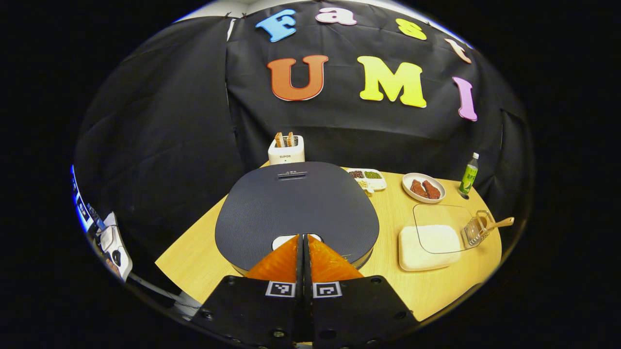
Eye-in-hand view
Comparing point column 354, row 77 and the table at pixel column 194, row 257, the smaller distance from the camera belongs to the table at pixel column 194, row 257.
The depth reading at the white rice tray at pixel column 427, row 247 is 24.0 cm.
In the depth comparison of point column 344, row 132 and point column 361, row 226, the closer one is point column 361, row 226.
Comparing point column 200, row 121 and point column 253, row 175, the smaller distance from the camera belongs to point column 253, row 175.
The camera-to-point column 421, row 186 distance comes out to 49.5 cm.
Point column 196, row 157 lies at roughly 67.8 cm from the camera.
